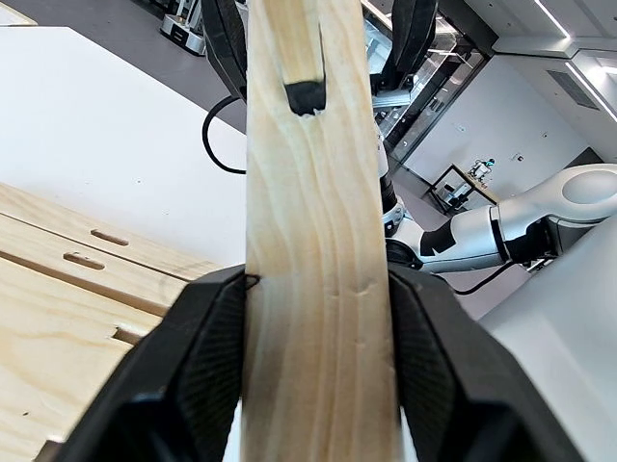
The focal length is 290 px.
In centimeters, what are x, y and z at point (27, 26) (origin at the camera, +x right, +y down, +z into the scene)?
(-50.8, -39.9, 49.5)

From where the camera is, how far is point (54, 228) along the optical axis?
25.8 cm

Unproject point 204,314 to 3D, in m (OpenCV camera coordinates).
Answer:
(-0.025, 0.014, 0.065)

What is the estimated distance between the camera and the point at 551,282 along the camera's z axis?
248 mm

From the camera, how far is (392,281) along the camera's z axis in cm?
8.3

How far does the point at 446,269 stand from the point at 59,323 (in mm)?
381

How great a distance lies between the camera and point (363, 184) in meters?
0.09

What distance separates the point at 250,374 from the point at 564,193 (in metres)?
0.32

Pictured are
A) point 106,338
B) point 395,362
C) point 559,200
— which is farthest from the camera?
point 559,200

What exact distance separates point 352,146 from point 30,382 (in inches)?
9.17

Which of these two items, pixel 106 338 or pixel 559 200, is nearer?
pixel 106 338

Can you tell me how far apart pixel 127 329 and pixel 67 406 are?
2.46 inches

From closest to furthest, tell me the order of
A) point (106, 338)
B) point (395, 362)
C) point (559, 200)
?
point (395, 362)
point (106, 338)
point (559, 200)

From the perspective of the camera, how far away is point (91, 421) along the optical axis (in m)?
0.05

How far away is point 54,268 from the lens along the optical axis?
0.771ft

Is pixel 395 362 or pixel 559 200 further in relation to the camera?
pixel 559 200

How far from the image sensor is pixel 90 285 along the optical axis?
242mm

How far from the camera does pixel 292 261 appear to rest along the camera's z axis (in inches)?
3.36

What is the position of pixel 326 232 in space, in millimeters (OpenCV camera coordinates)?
(3, -6, 86)

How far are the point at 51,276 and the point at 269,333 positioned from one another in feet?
0.81

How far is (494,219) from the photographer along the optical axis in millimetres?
320

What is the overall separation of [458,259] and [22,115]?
560mm

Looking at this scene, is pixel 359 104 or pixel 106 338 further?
pixel 106 338
